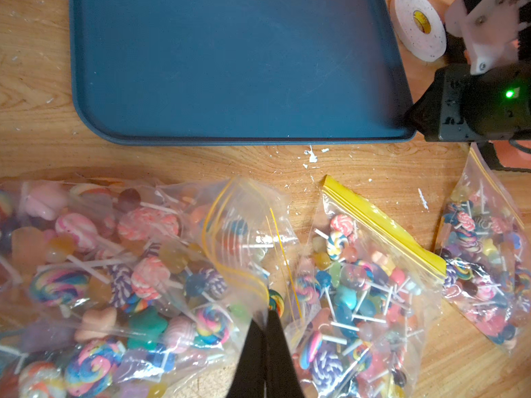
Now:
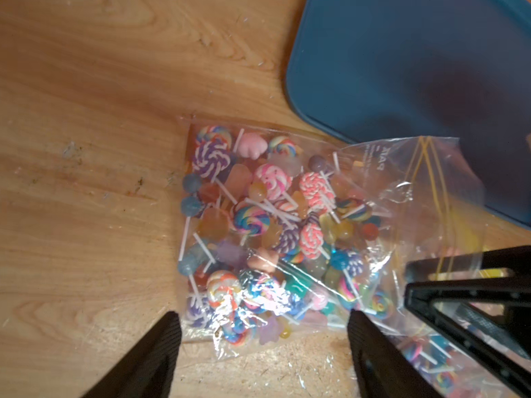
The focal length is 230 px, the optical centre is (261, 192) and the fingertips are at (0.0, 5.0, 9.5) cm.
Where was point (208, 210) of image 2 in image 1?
out of view
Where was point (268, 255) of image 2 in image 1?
[97, 318]
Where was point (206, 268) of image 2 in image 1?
[19, 366]
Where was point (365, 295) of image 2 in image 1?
[242, 312]
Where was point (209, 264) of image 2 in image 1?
[21, 360]
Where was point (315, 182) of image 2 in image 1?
[139, 216]
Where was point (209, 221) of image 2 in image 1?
[1, 309]
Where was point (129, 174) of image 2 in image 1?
out of view
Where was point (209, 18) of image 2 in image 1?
out of view
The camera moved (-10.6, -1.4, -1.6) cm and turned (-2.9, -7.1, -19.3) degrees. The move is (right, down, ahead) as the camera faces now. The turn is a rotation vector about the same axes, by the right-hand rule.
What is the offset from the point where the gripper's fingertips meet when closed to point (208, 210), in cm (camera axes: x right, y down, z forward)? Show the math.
In image 1: out of view, so can't triangulate
Depth ≈ 16.8 cm
Right of the camera = (x − centre x) × depth / focal length = (208 − 261) × 16.8 / 230 = -3.9 cm
Down from the camera = (y − centre y) × depth / focal length = (210 − 192) × 16.8 / 230 = 1.3 cm
Offset = (right, down, depth) − fingertips = (-3.9, 1.3, 16.8) − (0.0, 5.0, 9.5) = (-3.9, -3.7, 7.3) cm
Is that point where the fingertips would close? no
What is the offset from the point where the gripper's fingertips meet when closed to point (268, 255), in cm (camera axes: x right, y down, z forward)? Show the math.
In image 1: (97, 318)
Lens distortion: small
Corrected for the turn = (97, 318) rotated by (2.9, 7.1, 19.3) degrees = (112, 244)
Parallax in x = 112 − 268 = -156 px
Pixels from centre = 112 − 261 = -149 px
Depth = (focal length × move right − pixels from centre × move ahead) / parallax = (230 × (-10.6) − (-149) × (-1.6)) / (-156) = (-2438 − 238.4) / (-156) = -2676.4 / (-156) = 17.2 cm
Right of the camera ≈ 0.5 cm
Down from the camera ≈ 4.4 cm
Offset = (right, down, depth) − fingertips = (0.5, 4.4, 17.2) − (0.0, 5.0, 9.5) = (0.5, -0.6, 7.7) cm
Is that point where the fingertips would close? no
